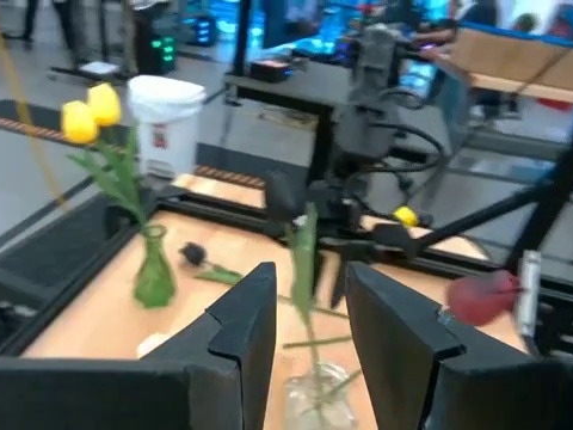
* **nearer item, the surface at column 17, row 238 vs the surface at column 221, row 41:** the surface at column 17, row 238
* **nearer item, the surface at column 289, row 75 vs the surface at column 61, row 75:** the surface at column 289, row 75
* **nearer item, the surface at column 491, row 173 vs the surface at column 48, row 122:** the surface at column 491, row 173
